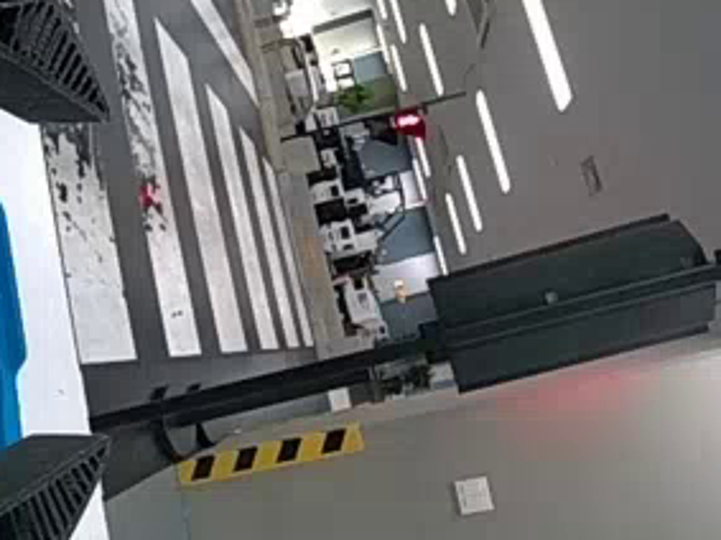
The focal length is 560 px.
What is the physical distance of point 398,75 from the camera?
7.05 m

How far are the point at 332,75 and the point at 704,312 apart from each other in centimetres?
631.6

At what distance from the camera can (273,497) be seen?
2.20 m

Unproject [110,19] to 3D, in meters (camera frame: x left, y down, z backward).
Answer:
(1.293, -1.302, -2.752)

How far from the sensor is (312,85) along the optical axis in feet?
23.07

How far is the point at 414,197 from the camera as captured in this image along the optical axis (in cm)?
727.5

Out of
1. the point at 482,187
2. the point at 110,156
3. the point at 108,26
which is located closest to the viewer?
the point at 110,156

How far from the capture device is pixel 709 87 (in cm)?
267.9

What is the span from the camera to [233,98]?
521.4 centimetres

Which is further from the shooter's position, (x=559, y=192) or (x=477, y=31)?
(x=477, y=31)

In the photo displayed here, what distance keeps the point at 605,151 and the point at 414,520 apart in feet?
8.74

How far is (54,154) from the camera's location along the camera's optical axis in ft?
6.31

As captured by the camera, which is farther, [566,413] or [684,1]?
[684,1]

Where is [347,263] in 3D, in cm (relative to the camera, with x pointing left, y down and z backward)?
(18.5, -8.3, -721.3)

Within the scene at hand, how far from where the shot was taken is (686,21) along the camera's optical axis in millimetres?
2743

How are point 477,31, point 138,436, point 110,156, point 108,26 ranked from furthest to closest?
point 477,31 → point 108,26 → point 110,156 → point 138,436

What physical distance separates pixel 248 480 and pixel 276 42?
19.333ft

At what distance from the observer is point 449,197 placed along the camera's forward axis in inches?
268.99

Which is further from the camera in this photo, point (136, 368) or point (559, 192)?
point (559, 192)

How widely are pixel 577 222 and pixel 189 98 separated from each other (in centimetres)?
293.6

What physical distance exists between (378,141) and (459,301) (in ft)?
19.44

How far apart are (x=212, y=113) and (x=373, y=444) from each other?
10.367 ft

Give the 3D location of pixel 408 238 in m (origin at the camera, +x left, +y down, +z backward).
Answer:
(-0.606, -0.414, -7.287)
